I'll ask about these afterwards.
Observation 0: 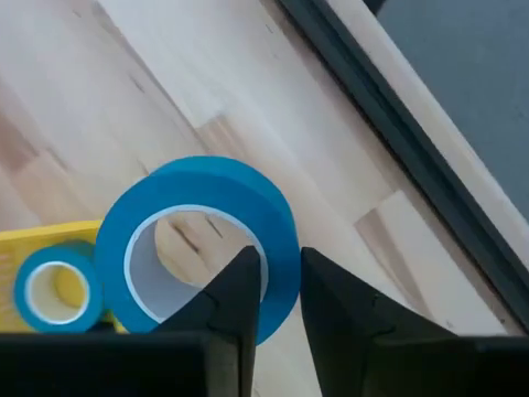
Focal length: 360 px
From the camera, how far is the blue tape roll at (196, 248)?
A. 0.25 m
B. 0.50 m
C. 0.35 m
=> A. 0.25 m
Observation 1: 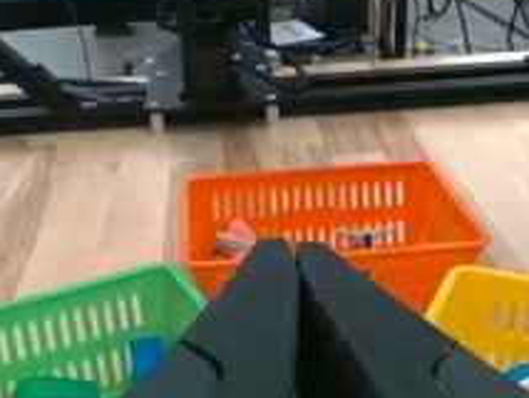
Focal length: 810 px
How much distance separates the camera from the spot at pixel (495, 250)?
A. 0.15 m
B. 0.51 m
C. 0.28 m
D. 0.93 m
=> B. 0.51 m
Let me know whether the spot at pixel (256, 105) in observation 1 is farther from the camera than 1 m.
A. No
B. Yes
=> A. No
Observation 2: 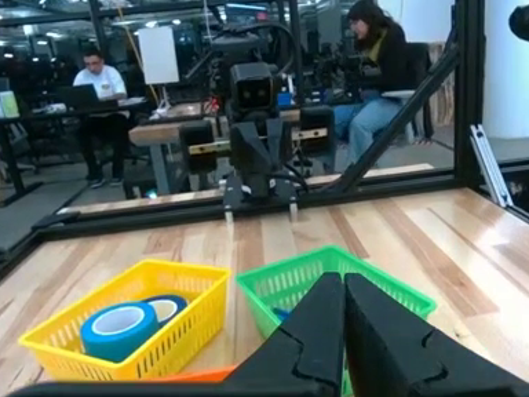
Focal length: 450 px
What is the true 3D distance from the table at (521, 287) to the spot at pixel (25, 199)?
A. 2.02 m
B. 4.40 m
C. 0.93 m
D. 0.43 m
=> B. 4.40 m
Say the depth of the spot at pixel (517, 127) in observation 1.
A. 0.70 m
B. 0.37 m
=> A. 0.70 m
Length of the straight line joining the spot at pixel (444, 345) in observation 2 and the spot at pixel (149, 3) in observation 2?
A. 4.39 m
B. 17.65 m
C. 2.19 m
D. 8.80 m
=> A. 4.39 m
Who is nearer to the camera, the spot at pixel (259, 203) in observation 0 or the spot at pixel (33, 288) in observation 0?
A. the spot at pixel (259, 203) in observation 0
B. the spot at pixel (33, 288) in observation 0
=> A. the spot at pixel (259, 203) in observation 0
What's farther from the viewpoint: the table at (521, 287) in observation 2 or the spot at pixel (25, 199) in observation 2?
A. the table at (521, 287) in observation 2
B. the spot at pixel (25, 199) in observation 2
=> B. the spot at pixel (25, 199) in observation 2
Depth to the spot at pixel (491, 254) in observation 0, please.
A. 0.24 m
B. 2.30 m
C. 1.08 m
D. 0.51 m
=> A. 0.24 m
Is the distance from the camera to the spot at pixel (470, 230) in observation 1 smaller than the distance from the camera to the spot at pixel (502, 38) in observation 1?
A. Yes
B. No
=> A. Yes
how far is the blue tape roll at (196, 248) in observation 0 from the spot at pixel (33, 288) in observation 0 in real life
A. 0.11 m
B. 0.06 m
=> A. 0.11 m
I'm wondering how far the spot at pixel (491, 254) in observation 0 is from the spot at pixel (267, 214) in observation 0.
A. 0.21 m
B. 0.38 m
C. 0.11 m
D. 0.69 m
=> A. 0.21 m
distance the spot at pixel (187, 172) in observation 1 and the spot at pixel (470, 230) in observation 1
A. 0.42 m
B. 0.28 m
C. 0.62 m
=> B. 0.28 m
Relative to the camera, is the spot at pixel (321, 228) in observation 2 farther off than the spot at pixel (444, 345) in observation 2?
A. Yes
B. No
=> A. Yes
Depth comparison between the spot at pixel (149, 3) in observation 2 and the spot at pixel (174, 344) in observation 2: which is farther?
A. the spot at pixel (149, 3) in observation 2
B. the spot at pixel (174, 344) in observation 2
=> A. the spot at pixel (149, 3) in observation 2
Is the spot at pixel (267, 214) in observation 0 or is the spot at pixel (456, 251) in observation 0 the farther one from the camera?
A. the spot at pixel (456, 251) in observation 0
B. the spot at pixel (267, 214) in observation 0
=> A. the spot at pixel (456, 251) in observation 0
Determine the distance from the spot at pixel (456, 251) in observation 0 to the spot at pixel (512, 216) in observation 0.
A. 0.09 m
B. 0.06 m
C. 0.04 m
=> C. 0.04 m
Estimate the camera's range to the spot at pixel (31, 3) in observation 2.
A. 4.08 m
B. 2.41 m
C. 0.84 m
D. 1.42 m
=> A. 4.08 m
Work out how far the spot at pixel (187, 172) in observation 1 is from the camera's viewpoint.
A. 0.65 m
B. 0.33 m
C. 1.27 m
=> A. 0.65 m
